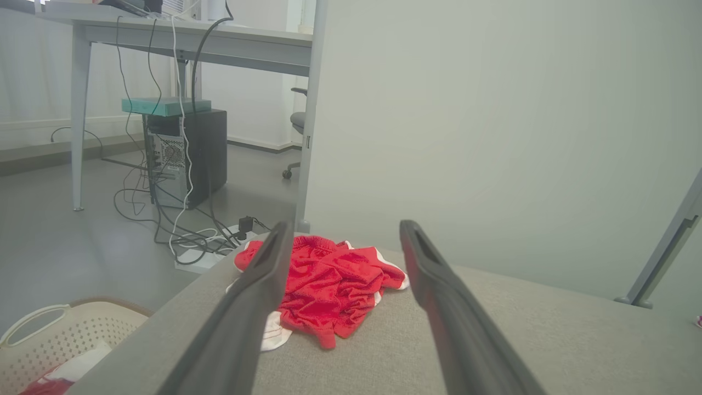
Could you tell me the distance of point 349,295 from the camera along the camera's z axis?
0.309 metres

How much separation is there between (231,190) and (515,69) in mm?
1682

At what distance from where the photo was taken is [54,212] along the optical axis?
119.4cm

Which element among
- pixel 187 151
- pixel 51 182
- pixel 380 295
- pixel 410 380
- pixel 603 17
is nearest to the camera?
pixel 410 380

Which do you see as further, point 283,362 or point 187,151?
point 187,151

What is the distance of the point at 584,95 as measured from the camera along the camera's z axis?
23.65 inches

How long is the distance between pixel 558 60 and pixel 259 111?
278.9cm

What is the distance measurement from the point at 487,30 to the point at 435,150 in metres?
0.290

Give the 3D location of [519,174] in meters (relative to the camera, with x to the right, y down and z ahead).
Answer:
(0.435, -0.094, 0.688)

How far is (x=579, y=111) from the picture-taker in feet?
2.010

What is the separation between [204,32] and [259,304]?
969 mm

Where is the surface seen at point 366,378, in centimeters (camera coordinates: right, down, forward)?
(1.4, 15.7, 25.1)

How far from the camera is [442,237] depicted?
31.08 inches

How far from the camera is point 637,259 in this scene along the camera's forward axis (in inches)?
27.08

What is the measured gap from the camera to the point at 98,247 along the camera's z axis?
3.315 ft

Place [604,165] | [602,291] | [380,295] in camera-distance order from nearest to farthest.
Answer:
[380,295] → [604,165] → [602,291]

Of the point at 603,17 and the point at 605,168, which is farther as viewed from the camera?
the point at 605,168

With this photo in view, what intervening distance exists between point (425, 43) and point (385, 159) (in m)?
0.294

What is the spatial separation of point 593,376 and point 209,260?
107.4cm

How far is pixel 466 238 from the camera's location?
2.543 ft

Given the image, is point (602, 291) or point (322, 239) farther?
point (602, 291)

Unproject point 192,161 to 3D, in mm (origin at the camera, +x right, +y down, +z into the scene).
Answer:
(-759, -239, 1278)

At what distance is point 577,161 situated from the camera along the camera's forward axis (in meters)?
0.648
